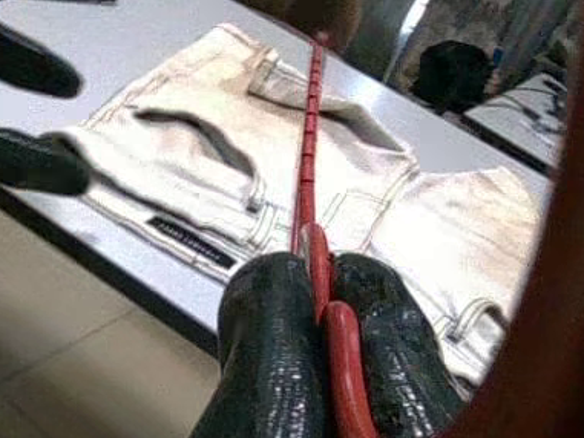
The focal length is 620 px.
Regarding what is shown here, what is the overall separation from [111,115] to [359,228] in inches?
7.80

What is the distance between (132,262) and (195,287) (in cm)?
3.7

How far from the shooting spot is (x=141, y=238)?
35.9 centimetres

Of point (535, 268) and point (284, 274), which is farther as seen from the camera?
point (284, 274)

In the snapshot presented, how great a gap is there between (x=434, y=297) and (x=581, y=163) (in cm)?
39.9

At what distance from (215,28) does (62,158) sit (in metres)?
0.470

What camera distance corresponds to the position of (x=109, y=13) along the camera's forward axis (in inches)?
26.61

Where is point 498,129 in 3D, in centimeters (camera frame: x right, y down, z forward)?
(33.3, -14.3, 102.7)

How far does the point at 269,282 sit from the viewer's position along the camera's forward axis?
8.1cm

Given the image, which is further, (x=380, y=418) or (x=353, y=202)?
(x=353, y=202)

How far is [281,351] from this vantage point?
0.066 metres

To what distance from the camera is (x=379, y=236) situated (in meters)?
0.466

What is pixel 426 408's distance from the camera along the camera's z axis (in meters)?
0.061

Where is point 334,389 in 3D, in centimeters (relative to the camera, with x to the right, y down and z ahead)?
(0.4, 1.8, 6.4)

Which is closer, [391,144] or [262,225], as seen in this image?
[262,225]

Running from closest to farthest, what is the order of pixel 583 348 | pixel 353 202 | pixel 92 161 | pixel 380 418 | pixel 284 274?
1. pixel 583 348
2. pixel 380 418
3. pixel 284 274
4. pixel 92 161
5. pixel 353 202

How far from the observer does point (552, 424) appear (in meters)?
0.042

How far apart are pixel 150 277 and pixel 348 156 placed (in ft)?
0.985

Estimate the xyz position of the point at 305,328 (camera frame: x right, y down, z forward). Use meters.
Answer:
(0.002, 0.013, 0.072)

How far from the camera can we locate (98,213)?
1.187 feet

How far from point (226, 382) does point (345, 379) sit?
13mm

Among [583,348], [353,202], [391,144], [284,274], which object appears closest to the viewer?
[583,348]

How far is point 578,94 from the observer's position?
4.2 centimetres
